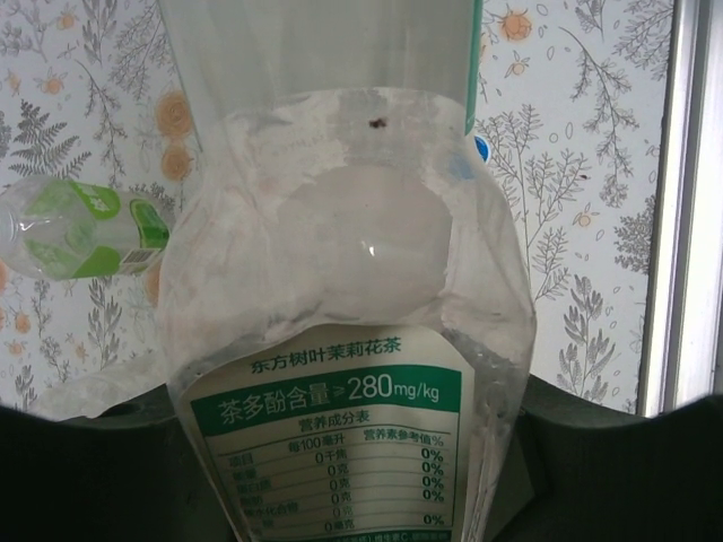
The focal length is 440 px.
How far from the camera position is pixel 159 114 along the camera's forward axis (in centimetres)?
37.8

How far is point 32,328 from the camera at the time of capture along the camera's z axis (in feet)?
1.38

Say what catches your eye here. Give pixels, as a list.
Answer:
- labelled bottle (338, 339)

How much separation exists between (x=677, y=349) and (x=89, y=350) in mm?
483

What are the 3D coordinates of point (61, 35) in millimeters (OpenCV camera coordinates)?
(-267, -213, 395)

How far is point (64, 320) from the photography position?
0.41 m

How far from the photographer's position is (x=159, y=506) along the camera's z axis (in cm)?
6.3

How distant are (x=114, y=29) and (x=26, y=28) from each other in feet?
0.31

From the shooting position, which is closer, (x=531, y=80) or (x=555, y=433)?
(x=555, y=433)

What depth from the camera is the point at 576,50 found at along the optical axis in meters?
0.31

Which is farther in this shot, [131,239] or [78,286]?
[78,286]

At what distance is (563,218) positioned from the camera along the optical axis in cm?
31.5

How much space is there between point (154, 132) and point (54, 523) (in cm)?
39.4

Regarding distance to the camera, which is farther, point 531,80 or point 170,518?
point 531,80

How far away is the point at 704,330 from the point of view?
30.0 cm

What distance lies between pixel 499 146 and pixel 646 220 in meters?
0.11

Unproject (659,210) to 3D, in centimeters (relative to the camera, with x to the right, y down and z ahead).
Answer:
(20.8, -4.2, 30.2)

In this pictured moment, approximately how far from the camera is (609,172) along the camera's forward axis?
0.31 meters
